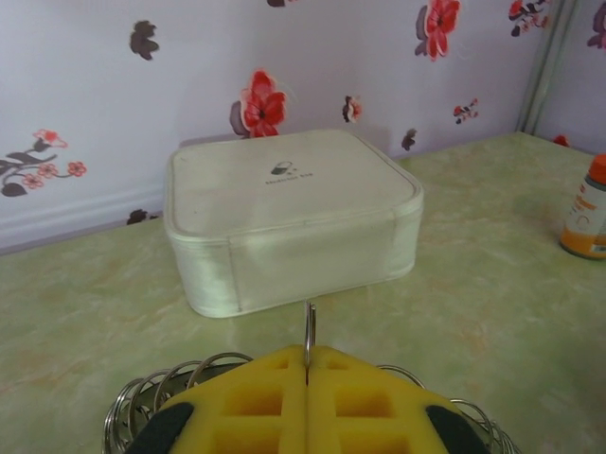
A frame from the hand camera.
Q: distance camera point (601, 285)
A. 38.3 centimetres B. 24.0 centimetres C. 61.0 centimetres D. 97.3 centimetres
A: A.
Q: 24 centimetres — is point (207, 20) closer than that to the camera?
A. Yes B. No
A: B.
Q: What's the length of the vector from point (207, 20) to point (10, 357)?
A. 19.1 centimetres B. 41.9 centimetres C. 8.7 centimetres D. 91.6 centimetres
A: B.
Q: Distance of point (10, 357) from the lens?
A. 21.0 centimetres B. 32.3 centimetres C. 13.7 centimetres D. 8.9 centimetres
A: B.
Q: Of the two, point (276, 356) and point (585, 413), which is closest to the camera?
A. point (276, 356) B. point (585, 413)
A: A.
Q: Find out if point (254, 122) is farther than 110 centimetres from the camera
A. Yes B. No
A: B.
